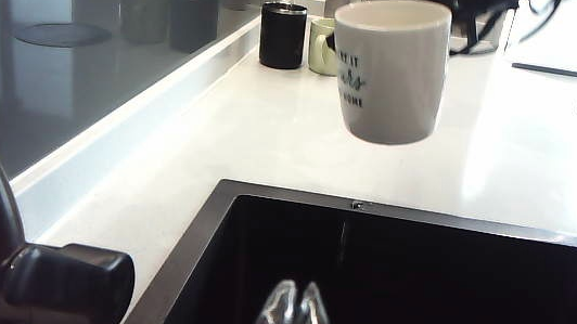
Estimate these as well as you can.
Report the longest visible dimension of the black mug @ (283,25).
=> roughly 12.0cm
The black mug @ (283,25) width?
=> roughly 7.7cm
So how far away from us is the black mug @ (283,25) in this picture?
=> roughly 88.4cm
